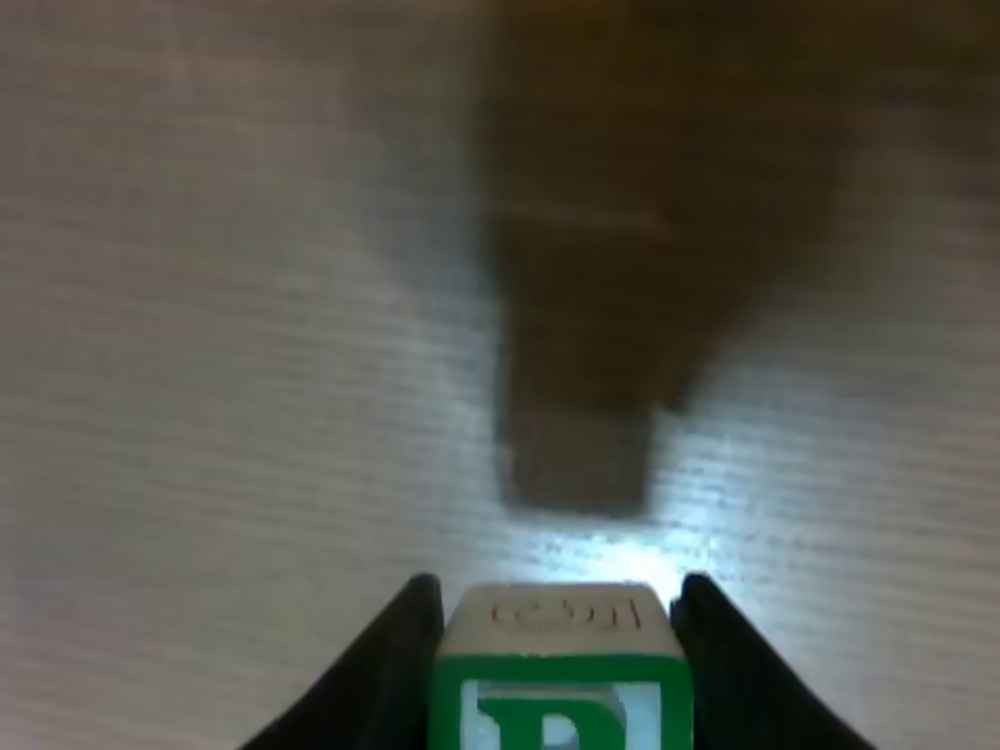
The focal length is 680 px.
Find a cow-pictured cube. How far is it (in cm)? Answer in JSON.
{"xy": [559, 669], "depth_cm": 6.5}
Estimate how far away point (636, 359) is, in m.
0.110
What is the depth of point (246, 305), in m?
0.114
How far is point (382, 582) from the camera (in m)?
0.134
